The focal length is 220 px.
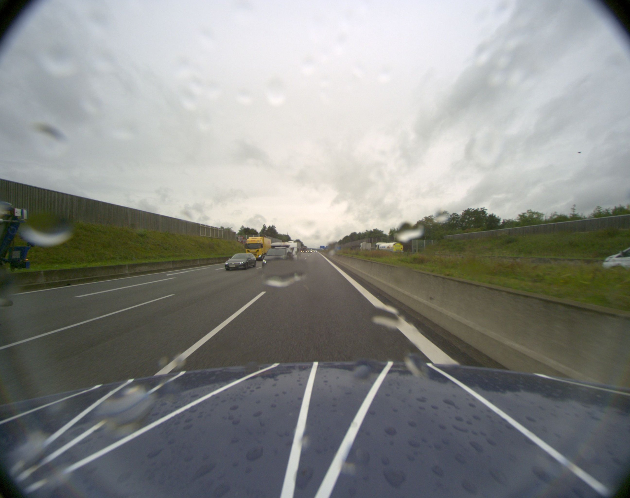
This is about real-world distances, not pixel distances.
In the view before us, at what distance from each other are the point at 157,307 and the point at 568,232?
42707 millimetres

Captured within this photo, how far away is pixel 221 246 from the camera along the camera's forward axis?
143 feet

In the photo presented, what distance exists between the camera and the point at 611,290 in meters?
3.89

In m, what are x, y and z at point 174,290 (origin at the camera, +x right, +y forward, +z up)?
(-6.54, 10.22, -1.80)

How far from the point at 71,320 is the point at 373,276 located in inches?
387

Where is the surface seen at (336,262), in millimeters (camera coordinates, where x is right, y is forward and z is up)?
(2292, 25747, -1308)

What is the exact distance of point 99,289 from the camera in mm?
11365

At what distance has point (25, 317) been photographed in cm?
648

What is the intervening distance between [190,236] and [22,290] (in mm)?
34967

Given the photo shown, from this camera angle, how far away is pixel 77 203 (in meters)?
21.1

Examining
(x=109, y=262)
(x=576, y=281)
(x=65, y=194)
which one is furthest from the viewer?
(x=65, y=194)

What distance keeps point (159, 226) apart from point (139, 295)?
91.2 ft

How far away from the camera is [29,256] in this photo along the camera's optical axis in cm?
499

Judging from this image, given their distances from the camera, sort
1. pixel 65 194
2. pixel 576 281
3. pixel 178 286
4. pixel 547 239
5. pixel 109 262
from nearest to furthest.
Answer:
pixel 576 281 < pixel 178 286 < pixel 109 262 < pixel 65 194 < pixel 547 239

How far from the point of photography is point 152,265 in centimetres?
1895

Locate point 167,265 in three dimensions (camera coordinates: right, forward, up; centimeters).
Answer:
(-1395, 2078, -130)

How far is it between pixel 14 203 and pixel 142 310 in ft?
68.8

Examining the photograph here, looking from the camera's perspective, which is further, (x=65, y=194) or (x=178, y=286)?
(x=65, y=194)

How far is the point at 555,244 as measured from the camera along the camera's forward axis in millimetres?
25938

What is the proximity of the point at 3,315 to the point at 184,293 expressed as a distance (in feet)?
17.2

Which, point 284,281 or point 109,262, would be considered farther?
point 109,262

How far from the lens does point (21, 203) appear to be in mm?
17125

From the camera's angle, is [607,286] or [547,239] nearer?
[607,286]
